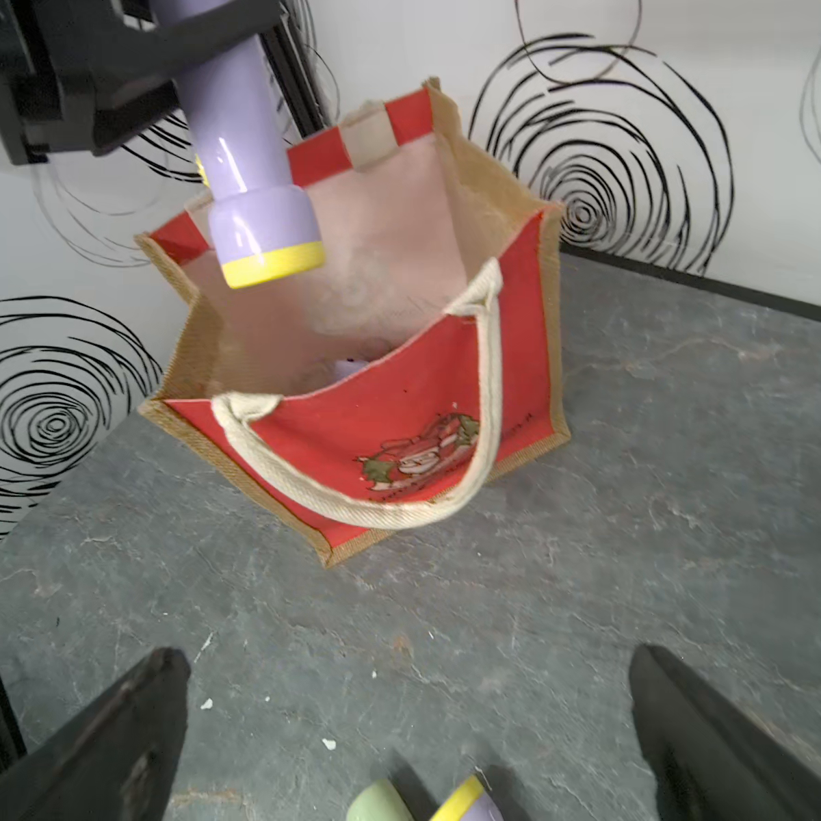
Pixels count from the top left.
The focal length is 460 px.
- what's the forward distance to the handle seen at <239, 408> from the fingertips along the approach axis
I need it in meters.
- 0.14 m
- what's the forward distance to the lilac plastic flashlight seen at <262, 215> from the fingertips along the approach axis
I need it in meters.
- 0.15 m
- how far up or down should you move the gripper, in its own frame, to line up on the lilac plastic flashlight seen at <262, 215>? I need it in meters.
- 0.07 m up
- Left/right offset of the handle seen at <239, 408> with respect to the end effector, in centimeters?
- 9 cm left
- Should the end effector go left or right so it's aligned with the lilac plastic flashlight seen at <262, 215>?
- left
